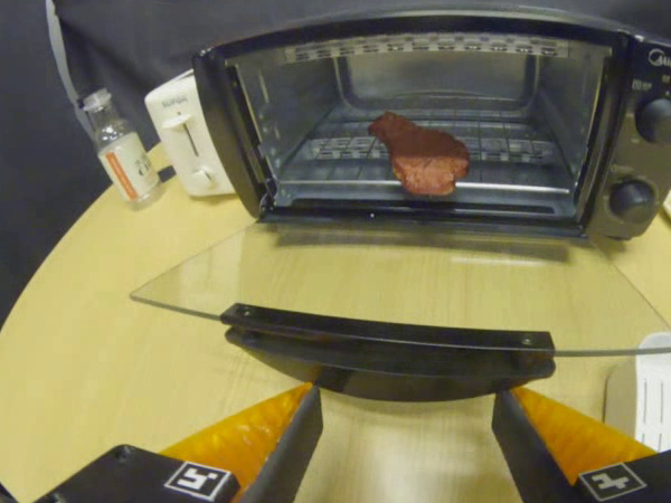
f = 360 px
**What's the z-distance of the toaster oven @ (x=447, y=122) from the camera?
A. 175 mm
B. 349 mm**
B. 349 mm

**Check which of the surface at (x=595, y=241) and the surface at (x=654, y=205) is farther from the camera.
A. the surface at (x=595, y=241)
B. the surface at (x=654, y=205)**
A. the surface at (x=595, y=241)

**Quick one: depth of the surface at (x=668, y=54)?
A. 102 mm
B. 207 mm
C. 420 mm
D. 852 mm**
A. 102 mm

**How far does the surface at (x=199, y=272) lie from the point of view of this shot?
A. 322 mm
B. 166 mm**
A. 322 mm

